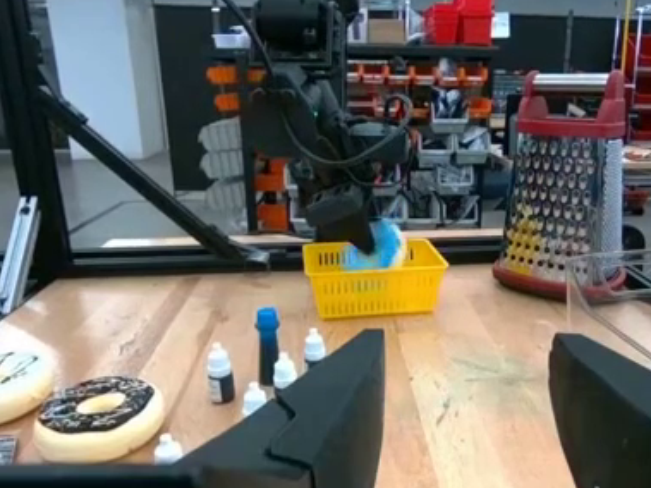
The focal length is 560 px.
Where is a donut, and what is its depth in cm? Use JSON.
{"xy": [102, 416], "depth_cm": 37.4}
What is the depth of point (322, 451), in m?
0.062
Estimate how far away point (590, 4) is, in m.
4.292
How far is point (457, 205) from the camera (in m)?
2.387
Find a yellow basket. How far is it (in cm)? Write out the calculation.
Pixel: (368, 292)
Edge pixels: (310, 282), (444, 272)
Span in the image = √((444 − 310)² + (282 − 272)²) = 134 px
Actual span ≈ 14.4 cm
Depth = focal length × actual span / span in the image = 560 × 14.4 / 134 = 60.2 cm
